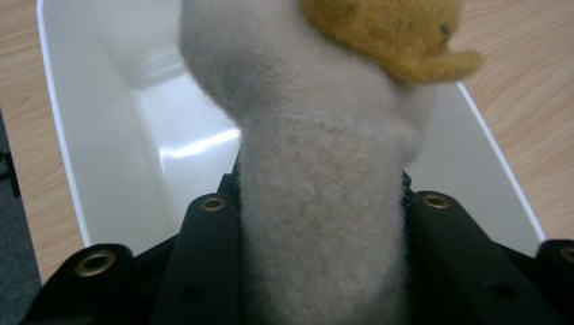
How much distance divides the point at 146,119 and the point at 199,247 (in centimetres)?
21.0

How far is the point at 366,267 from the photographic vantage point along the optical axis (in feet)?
0.22

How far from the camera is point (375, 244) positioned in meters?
0.07

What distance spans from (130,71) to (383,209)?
9.66 inches

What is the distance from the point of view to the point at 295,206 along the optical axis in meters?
0.07

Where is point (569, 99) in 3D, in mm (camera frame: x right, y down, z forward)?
(263, -58, 271)

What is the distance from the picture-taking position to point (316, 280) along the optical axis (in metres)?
0.07

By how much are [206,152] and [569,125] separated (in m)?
0.32

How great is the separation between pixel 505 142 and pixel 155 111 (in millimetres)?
305

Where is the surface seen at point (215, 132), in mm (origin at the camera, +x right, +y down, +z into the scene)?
(-58, -25, 242)

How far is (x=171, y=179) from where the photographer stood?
232 mm

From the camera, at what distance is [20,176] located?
226mm

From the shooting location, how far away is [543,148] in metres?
0.26

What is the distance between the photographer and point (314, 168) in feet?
0.24

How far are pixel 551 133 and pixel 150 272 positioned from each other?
0.34 m

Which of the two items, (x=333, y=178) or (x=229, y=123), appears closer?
(x=333, y=178)

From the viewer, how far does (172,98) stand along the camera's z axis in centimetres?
24.8

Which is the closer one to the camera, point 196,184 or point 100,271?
point 100,271

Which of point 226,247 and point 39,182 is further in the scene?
point 39,182

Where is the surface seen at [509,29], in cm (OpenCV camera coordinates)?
(22.3, -13.2, 29.0)
